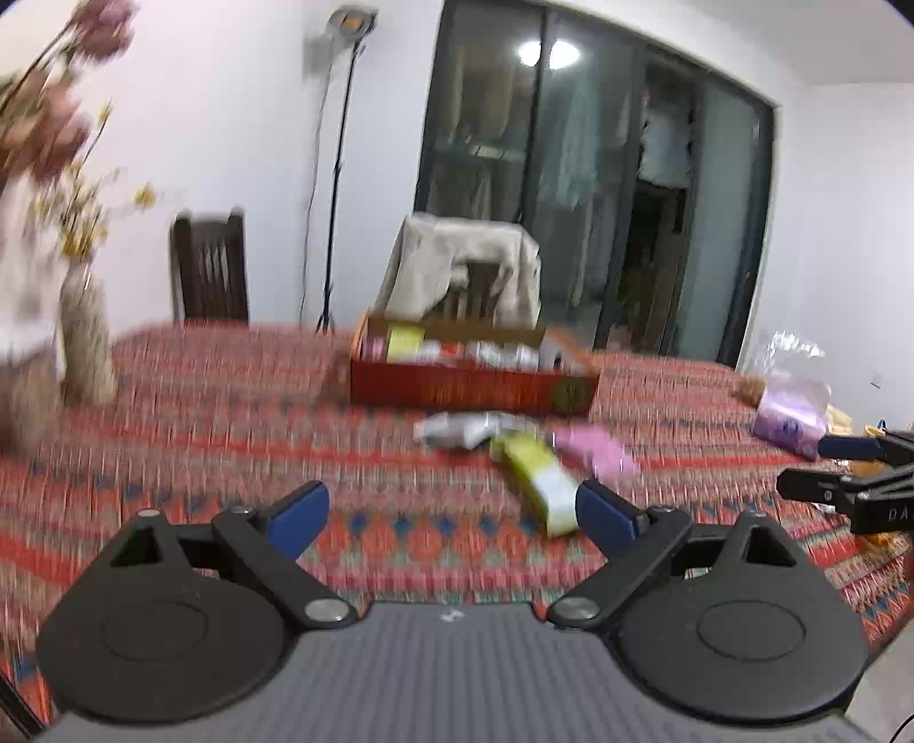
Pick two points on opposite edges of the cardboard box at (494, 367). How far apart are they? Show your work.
Actual span ≈ 31.0 cm
Endpoints: (350, 359), (599, 373)
Apparent span = √((599 - 350)² + (373 - 359)²) = 249 px
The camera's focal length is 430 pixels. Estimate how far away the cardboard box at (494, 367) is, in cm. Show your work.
Distance = focal length × actual span / apparent span = 430 × 31.0 / 249 = 53.5 cm
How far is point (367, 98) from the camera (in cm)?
157.3
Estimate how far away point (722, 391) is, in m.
0.74
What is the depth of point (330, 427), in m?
0.45
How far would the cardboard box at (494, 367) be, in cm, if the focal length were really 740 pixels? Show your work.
Distance = focal length × actual span / apparent span = 740 × 31.0 / 249 = 92.1 cm
